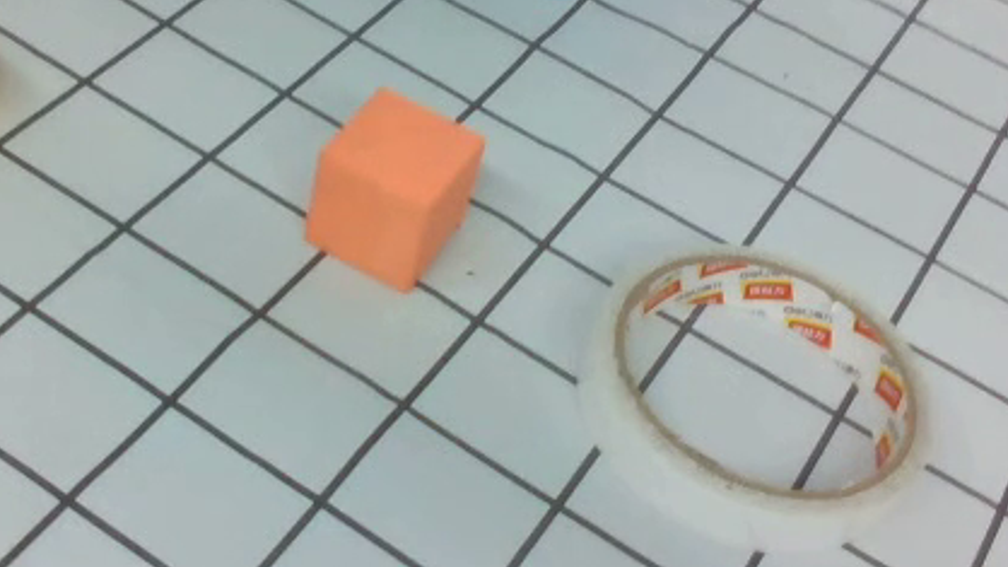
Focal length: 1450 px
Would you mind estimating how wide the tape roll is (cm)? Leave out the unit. 9.1
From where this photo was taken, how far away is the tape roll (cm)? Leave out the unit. 42.0
